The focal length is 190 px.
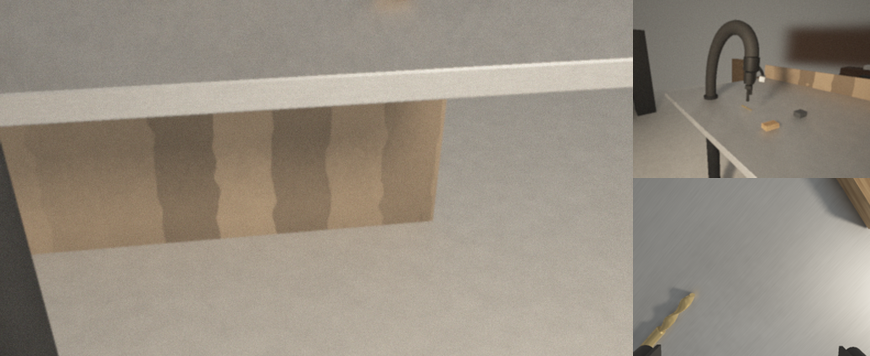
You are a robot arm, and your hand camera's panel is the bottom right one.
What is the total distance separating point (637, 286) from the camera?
0.18 m

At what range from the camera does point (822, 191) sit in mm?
169

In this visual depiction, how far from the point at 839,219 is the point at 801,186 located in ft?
0.15

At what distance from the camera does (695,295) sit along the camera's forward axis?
0.605ft

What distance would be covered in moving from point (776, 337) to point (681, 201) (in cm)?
15.8

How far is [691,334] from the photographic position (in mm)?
190

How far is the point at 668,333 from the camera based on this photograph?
19.0cm

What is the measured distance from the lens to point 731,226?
0.574ft

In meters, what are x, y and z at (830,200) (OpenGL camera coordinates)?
(0.072, 0.060, -0.170)

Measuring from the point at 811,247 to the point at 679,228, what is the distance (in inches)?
4.86

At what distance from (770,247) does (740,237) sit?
0.03 meters

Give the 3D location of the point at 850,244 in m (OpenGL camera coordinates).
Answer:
(0.094, 0.021, -0.175)

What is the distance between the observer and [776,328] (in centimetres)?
18.7

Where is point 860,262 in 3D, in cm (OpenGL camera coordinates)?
(10.5, 0.5, -17.7)

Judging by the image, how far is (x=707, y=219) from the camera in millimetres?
175

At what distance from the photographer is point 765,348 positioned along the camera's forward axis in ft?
0.62
